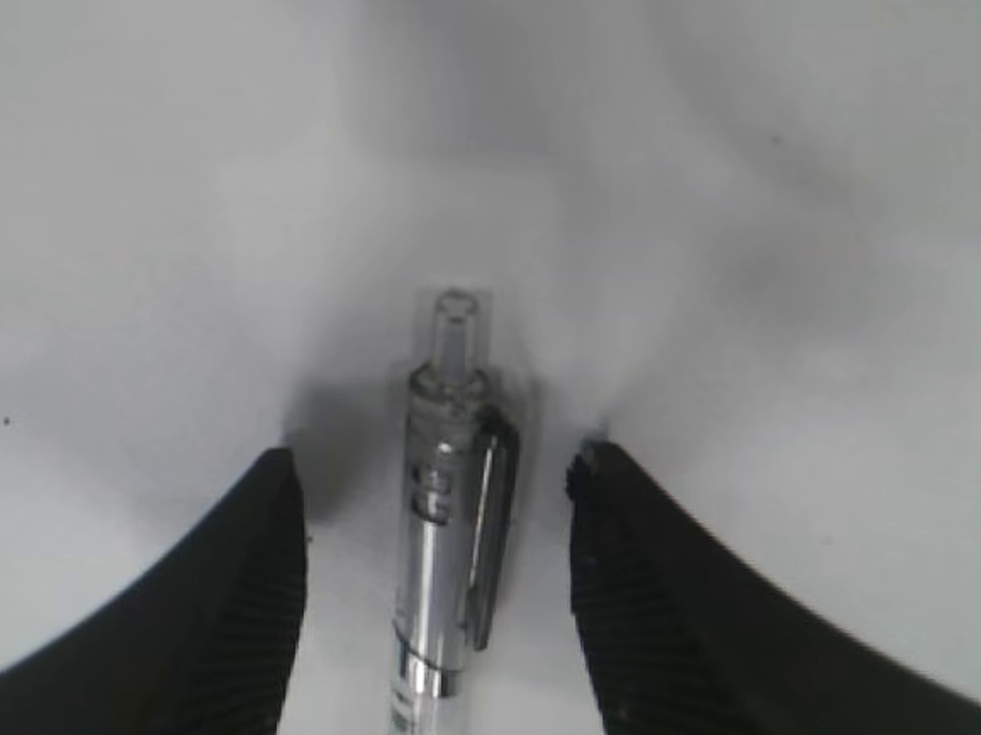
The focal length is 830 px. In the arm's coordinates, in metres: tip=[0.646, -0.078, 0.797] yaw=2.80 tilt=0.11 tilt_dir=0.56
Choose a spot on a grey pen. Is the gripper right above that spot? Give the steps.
Grey pen: pixel (447, 506)
Going straight down, the gripper lands at: (432, 469)
Gap right in the image ≈ 0.002 m
Gap up in the image ≈ 0.001 m
Image right, in the arm's axes = (cos(yaw), sin(yaw)) = (cos(2.80), sin(2.80)) = (-0.942, 0.335)
Image up, in the arm's axes = (-sin(yaw), cos(yaw)) = (-0.335, -0.942)
Move = gap right × image right + gap up × image up = 0.002 × (-0.942, 0.335) + 0.001 × (-0.335, -0.942) = (-0.002, 0.000) m
Goal = tip + move = (0.646, -0.078) + (-0.002, 0.000) = (0.644, -0.078) m
Length of the move = √((-0.002)² + 0.000²) = 0.002 m
Lined up (within 0.02 m)? 0.002 < 0.02, so yes
